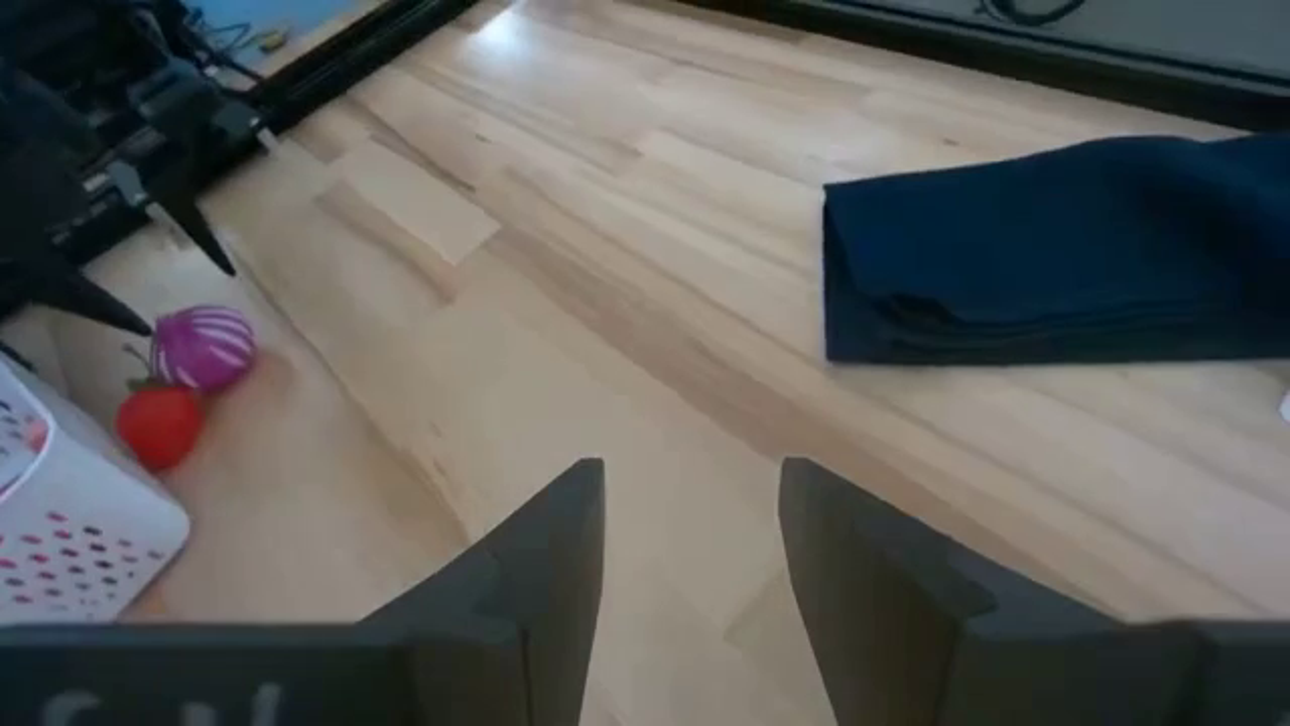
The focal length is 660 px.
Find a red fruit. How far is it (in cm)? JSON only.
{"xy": [158, 414], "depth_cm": 35.3}
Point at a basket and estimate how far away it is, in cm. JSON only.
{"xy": [91, 521], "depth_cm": 27.9}
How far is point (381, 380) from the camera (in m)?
0.362
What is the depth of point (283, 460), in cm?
34.5
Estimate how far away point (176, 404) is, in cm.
35.9
